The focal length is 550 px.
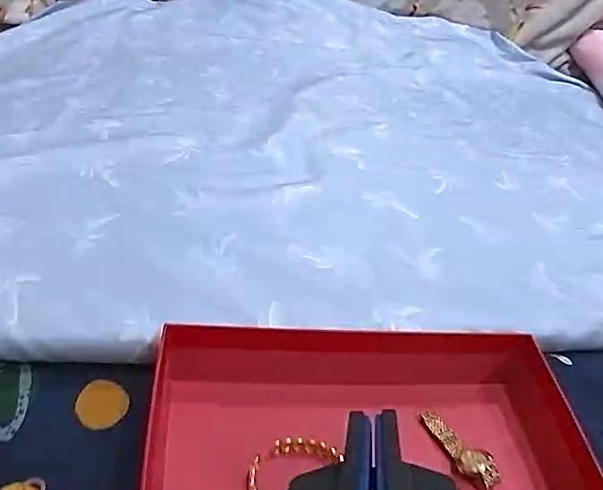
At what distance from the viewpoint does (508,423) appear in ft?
1.112

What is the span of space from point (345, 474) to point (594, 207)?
0.586 m

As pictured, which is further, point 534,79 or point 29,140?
point 534,79

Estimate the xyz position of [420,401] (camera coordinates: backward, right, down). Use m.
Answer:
(-0.349, 0.078, 0.104)

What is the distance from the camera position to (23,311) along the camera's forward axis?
324 millimetres

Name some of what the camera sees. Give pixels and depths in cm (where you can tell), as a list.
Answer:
- gold bangle [275,463]
- pale blue quilt [284,204]: 46.7 cm
- gold watch [462,454]: 30.6 cm
- red tray [194,409]: 32.5 cm

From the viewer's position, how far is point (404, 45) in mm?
927

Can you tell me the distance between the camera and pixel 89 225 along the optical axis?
0.406 metres

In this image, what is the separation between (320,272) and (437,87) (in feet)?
1.755

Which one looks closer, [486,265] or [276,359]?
[276,359]

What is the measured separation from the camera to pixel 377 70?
0.827m

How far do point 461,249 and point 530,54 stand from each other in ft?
2.596

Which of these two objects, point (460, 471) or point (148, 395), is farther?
point (148, 395)

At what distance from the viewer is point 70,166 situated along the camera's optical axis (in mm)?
468

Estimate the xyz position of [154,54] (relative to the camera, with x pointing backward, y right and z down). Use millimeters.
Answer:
(-761, -222, -281)

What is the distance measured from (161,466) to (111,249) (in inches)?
6.64

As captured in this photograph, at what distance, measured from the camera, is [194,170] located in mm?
493

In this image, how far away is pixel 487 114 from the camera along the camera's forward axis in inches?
30.26
